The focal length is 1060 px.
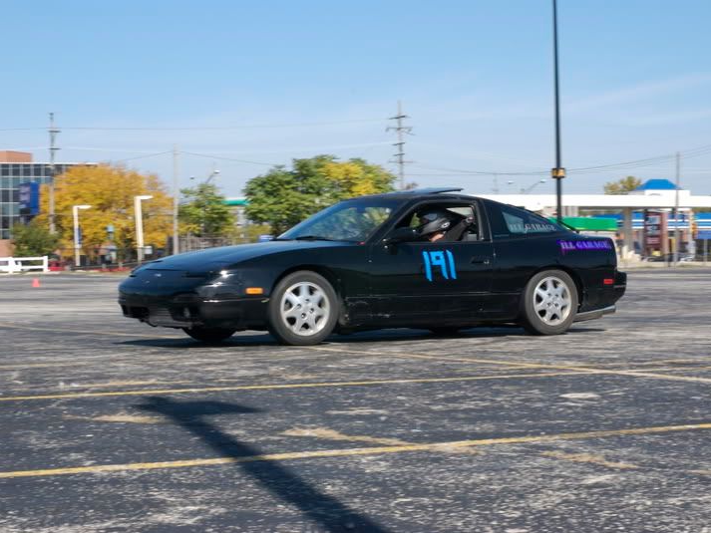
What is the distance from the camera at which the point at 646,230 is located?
255 feet

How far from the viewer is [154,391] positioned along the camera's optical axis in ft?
21.2

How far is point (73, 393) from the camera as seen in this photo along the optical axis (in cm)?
638

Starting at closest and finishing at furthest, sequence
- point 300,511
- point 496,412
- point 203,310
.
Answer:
point 300,511, point 496,412, point 203,310

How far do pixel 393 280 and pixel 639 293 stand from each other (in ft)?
41.1

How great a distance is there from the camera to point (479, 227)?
33.3 ft

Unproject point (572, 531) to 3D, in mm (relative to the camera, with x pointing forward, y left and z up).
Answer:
(3377, -692, -845)

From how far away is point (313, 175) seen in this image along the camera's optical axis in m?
63.1

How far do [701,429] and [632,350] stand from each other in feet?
12.0

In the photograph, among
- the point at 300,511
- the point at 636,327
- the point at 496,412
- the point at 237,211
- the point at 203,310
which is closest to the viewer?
the point at 300,511

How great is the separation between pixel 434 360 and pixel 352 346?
1403 millimetres

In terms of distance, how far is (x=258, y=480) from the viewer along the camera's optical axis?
407cm

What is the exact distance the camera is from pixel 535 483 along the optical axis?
4002 mm

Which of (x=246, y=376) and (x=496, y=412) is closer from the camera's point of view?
(x=496, y=412)

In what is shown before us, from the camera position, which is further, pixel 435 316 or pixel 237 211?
pixel 237 211

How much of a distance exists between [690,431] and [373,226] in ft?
16.4

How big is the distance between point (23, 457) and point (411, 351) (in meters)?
4.70

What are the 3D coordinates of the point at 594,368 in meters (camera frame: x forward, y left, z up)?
(7.43, -1.68, -0.71)

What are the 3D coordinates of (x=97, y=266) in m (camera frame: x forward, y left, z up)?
(71.34, 17.31, 0.00)

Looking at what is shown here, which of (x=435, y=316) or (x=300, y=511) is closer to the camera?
(x=300, y=511)

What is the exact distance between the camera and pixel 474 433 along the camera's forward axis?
197 inches

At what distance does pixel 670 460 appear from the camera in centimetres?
439

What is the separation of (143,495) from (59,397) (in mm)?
2572
